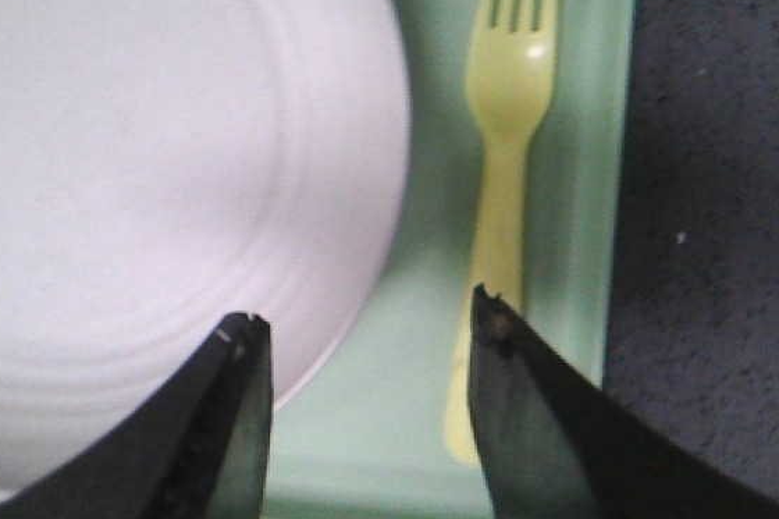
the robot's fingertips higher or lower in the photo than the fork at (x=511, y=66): lower
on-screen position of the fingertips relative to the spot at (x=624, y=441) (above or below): above
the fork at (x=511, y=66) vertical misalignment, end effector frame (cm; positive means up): 2.9
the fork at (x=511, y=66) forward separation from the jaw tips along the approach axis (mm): 105
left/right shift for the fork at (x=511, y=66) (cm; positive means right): 4.3
